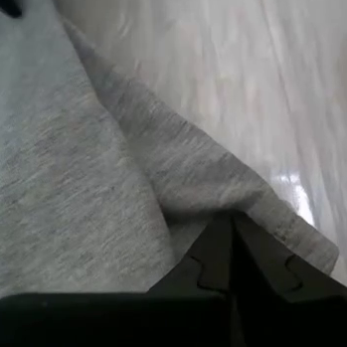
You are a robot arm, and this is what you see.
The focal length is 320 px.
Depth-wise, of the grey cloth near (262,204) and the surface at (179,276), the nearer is the surface at (179,276).
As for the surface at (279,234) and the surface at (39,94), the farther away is the surface at (39,94).
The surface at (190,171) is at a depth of 12.0 centimeters.
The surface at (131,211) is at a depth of 11.9 centimeters.
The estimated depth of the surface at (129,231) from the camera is 11.7 centimeters.
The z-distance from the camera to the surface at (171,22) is 13.3 centimeters.
